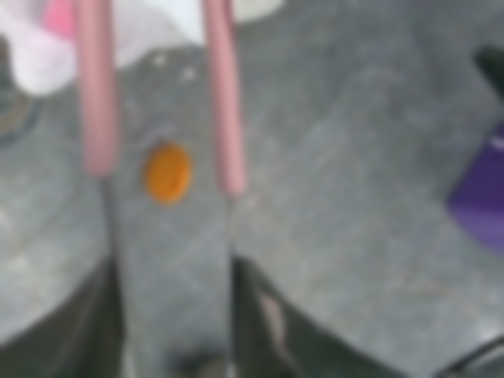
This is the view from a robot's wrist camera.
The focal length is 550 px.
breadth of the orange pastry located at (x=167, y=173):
35mm
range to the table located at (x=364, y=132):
450mm
